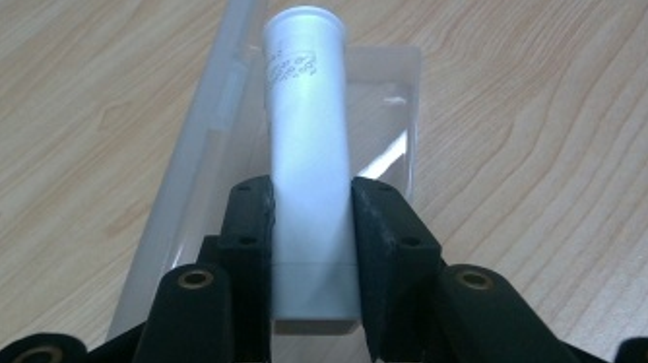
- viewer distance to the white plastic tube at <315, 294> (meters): 0.091
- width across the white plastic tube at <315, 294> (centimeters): 1.9
